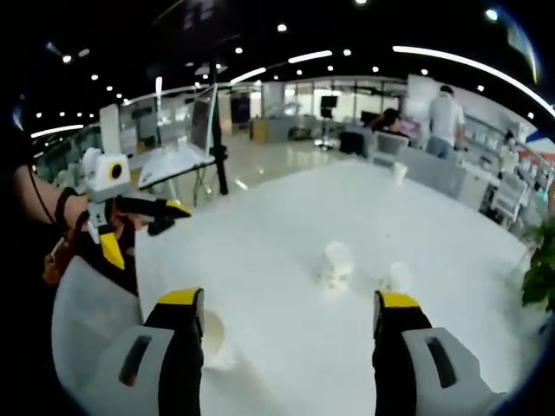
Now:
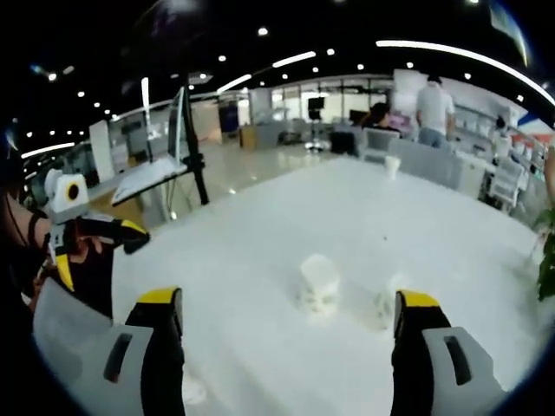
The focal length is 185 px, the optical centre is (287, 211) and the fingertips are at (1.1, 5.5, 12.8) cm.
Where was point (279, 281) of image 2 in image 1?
[299, 264]
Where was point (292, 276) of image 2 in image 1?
[311, 260]
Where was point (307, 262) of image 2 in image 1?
[329, 247]
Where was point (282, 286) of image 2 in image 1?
[301, 268]
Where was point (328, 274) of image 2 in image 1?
[344, 258]
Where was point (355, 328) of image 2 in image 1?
[362, 305]
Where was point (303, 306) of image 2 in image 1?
[323, 282]
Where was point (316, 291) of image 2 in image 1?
[335, 270]
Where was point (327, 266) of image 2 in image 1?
[343, 251]
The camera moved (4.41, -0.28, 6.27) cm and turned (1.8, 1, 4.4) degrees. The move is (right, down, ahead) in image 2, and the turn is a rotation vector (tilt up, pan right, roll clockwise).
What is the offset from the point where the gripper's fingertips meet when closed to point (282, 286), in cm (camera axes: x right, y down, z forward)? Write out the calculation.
Same point in image 1: (301, 268)
Lens distortion: too large to triangulate
Estimated depth ≈ 29.6 cm
Right of the camera ≈ -0.8 cm
Down from the camera ≈ 12.8 cm
From the fingertips = (right, down, depth) - fingertips = (-0.8, 12.8, 29.6) - (1.1, 5.5, 12.8) = (-1.9, 7.3, 16.8) cm
Would the fingertips close on that exact spot? no
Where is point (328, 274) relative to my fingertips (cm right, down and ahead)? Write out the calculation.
Same point in image 1: (344, 258)
Lens distortion: too large to triangulate
Estimated depth ≈ 21.8 cm
Right of the camera ≈ 5.1 cm
Down from the camera ≈ 7.9 cm
From the fingertips = (right, down, depth) - fingertips = (5.1, 7.9, 21.8) - (1.1, 5.5, 12.8) = (4.0, 2.4, 9.0) cm
Would the fingertips close on that exact spot? no
